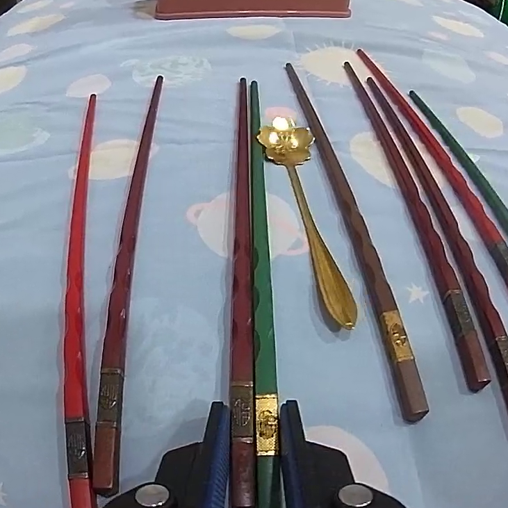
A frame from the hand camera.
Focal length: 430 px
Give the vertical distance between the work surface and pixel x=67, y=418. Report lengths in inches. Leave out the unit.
0.0

